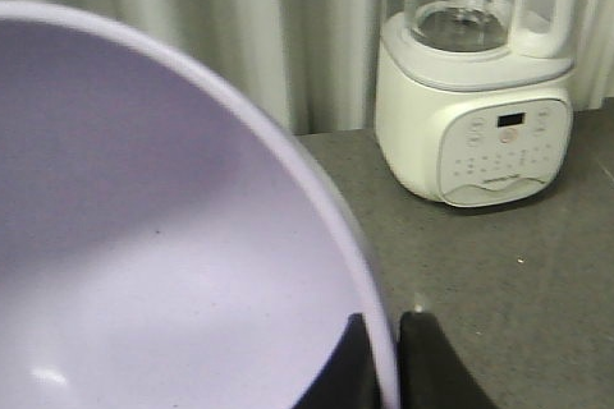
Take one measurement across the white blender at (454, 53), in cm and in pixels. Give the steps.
Real span ≈ 21.5 cm
Edge pixels: (381, 47), (572, 65)
Apparent span = sqrt((572 - 381)^2 + (65 - 47)^2) = 192 px
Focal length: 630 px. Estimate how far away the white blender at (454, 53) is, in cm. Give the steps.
Distance = focal length * real span / apparent span = 630 * 21.5 / 192 = 70.5 cm
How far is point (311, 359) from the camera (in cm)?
15.1
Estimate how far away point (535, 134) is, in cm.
68.4
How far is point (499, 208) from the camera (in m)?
0.782
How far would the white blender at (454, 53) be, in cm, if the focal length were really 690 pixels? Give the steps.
Distance = focal length * real span / apparent span = 690 * 21.5 / 192 = 77.3 cm
